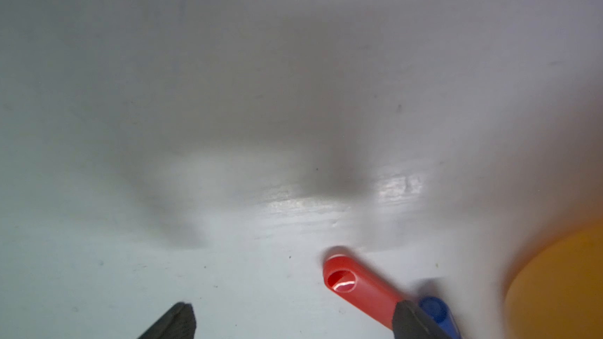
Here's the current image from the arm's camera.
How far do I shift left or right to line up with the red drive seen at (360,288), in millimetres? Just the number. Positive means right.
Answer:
+31
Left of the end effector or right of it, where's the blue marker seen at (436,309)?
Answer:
right
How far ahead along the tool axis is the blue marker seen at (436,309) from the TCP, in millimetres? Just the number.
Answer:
16
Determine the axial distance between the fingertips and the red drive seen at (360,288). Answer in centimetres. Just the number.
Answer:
1.8
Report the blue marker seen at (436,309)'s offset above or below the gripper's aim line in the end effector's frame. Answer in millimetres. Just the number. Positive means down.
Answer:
+21
